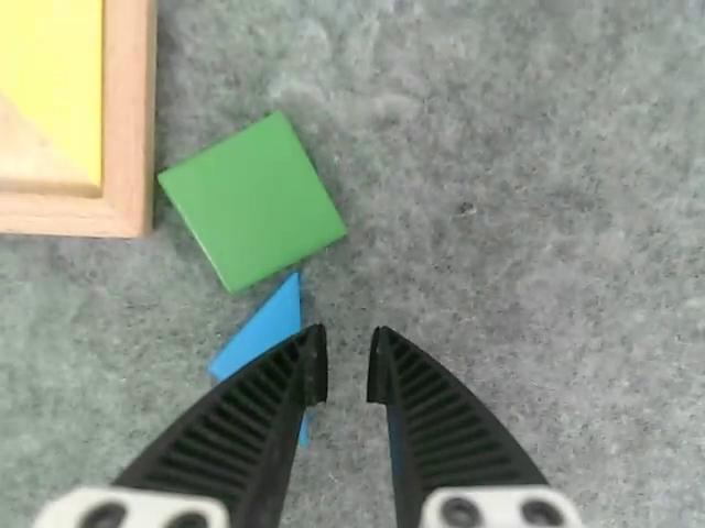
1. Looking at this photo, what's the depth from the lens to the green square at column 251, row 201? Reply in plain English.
In camera coordinates, the green square at column 251, row 201 has a depth of 5.0 in.
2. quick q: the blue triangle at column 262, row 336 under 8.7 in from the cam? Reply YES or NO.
YES.
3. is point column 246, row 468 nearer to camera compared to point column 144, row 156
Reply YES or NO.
YES.
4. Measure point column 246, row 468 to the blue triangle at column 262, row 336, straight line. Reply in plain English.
The actual distance between point column 246, row 468 and the blue triangle at column 262, row 336 is close to 2.0 in.
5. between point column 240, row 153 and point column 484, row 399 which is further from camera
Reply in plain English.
Of point column 240, row 153 and point column 484, row 399, the one sitting further away is point column 484, row 399.
